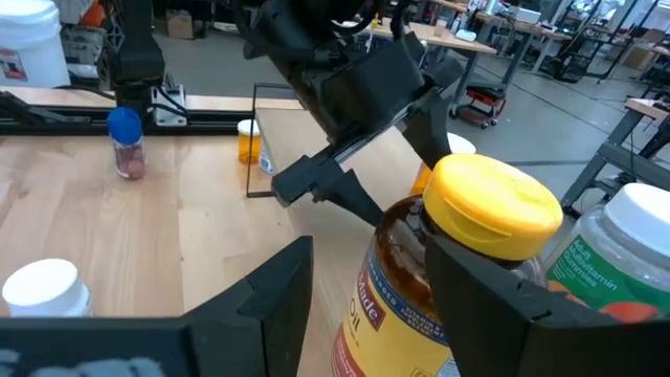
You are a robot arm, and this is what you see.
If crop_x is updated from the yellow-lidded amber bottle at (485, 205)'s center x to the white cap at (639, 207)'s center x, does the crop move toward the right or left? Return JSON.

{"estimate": "right"}

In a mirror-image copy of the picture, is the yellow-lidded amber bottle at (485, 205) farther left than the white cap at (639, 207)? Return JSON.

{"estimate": "no"}

